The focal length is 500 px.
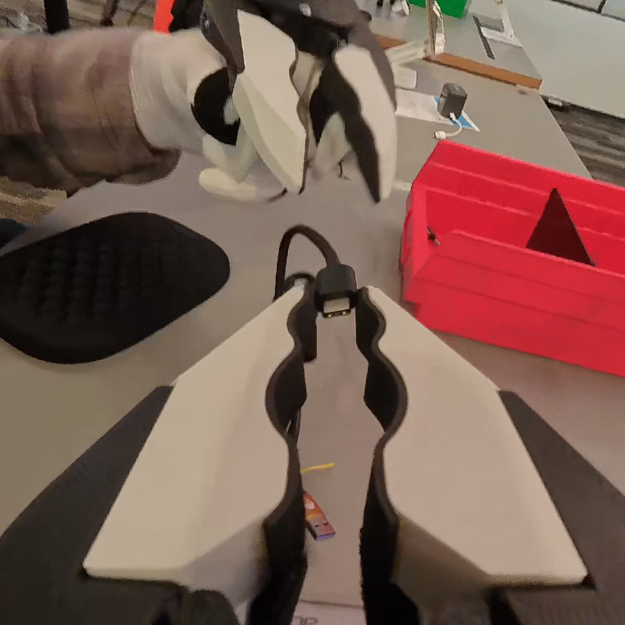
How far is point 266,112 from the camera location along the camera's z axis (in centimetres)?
21.5

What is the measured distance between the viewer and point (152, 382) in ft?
1.105

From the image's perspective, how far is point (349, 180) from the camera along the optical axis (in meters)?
0.657

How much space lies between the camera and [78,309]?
1.151 feet

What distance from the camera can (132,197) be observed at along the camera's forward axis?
514 mm

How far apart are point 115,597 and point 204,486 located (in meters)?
0.018

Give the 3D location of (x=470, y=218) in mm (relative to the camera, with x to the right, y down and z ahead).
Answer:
(182, -106, 568)

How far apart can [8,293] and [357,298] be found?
30.7 cm

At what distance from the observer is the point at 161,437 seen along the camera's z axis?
3.26 inches

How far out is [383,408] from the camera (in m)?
0.104

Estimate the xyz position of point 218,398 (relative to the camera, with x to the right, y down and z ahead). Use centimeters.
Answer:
(-1.7, 1.6, 9.1)

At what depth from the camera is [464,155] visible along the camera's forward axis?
1.758 ft

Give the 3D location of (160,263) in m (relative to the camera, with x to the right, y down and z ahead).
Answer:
(-0.122, -0.039, 0.409)

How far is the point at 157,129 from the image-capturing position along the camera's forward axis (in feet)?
1.127
